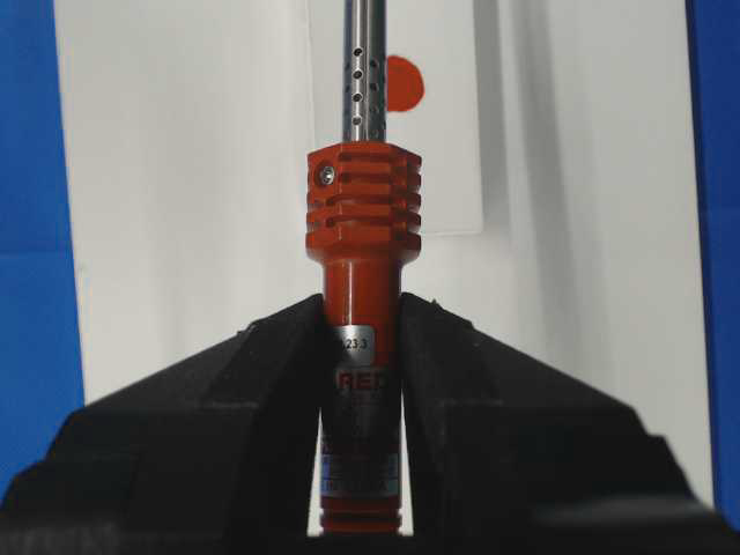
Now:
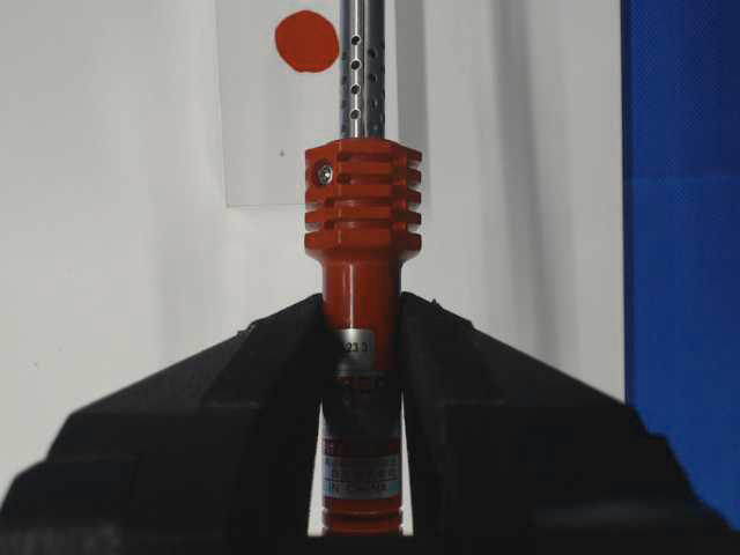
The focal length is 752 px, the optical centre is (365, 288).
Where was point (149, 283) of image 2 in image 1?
[245, 314]
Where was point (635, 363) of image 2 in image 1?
[719, 395]
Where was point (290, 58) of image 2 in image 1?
hidden
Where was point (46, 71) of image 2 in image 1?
[155, 120]
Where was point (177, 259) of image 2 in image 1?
[271, 291]
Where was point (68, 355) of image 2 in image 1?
hidden
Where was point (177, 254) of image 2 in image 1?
[271, 287]
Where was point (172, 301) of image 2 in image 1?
hidden
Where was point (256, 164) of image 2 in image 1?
hidden
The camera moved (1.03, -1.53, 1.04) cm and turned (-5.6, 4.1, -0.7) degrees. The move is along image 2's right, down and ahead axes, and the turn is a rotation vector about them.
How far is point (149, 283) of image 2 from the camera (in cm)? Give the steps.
In image 1: (245, 314)
Lens distortion: small
Without the rotation = (245, 314) rotated by (5.6, -4.1, 0.7) degrees = (189, 238)
Disparity in y = 238 - 283 = -45 px
Pixels from centre = 238 - 288 = -50 px
Depth = (focal length × move down - pixels from centre × move ahead) / disparity = (752 × (-1.53) - (-50) × 1.04) / (-45) = (-1150.56 - (-52)) / (-45) = -1098.56 / (-45) = 24.4 cm
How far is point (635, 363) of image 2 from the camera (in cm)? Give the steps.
In image 1: (719, 395)
Lens distortion: small
Without the rotation = (719, 395) rotated by (5.6, -4.1, 0.7) degrees = (652, 323)
Disparity in y = 323 - 363 = -40 px
Pixels from centre = 323 - 288 = 35 px
Depth = (focal length × move down - pixels from centre × move ahead) / disparity = (752 × (-1.53) - 35 × 1.04) / (-40) = (-1150.56 - 36.4) / (-40) = -1186.96 / (-40) = 29.7 cm
